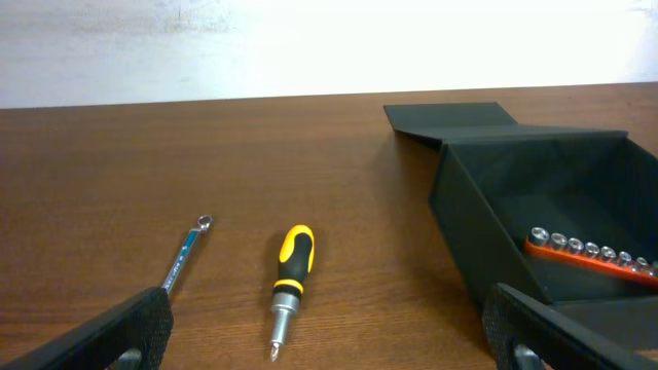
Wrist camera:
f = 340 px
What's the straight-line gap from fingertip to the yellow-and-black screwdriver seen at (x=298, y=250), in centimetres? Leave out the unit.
19.8
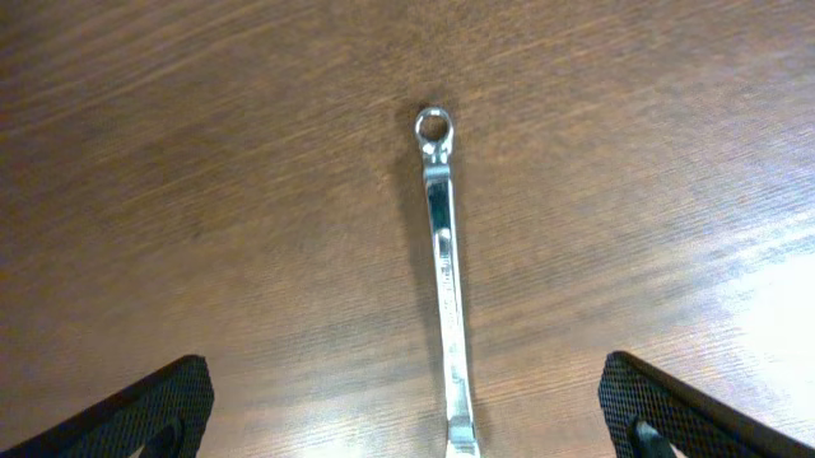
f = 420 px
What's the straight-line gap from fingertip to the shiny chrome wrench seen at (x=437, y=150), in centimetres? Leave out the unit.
9.9
